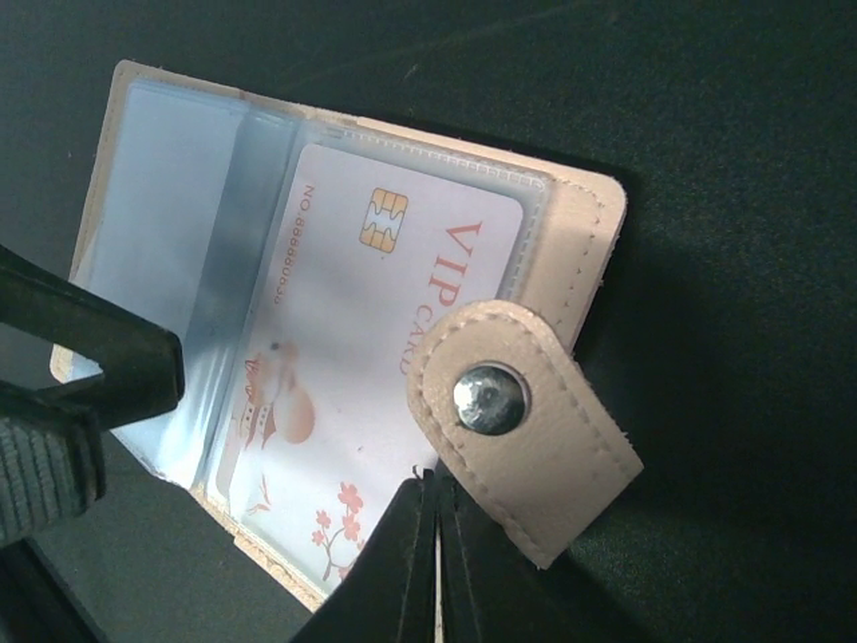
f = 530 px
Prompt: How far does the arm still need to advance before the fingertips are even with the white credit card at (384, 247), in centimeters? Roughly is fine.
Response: approximately 3 cm

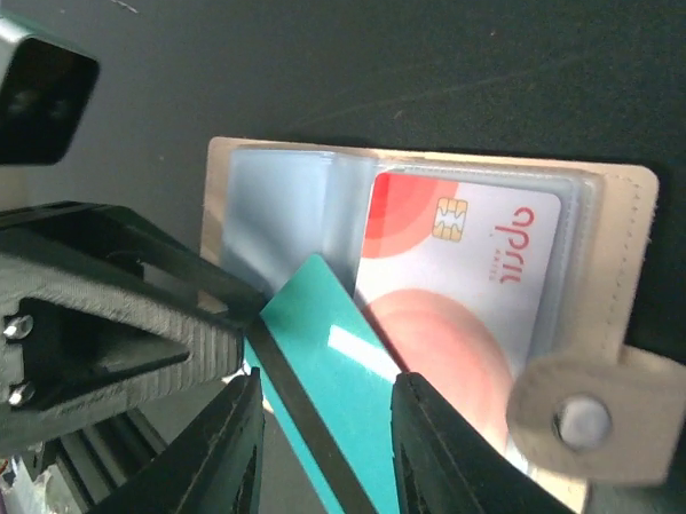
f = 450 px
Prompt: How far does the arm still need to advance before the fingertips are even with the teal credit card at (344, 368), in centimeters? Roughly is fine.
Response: approximately 4 cm

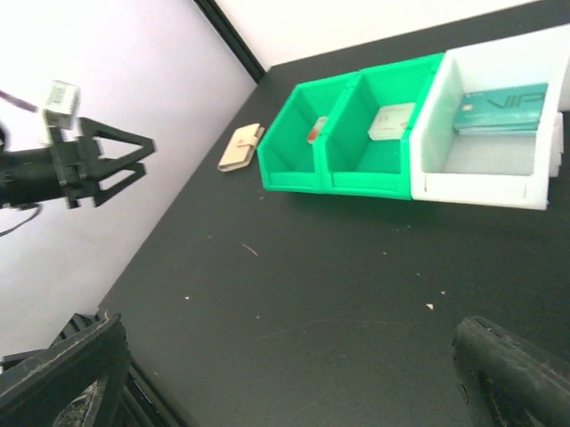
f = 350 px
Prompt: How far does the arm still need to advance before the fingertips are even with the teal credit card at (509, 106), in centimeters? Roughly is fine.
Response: approximately 34 cm

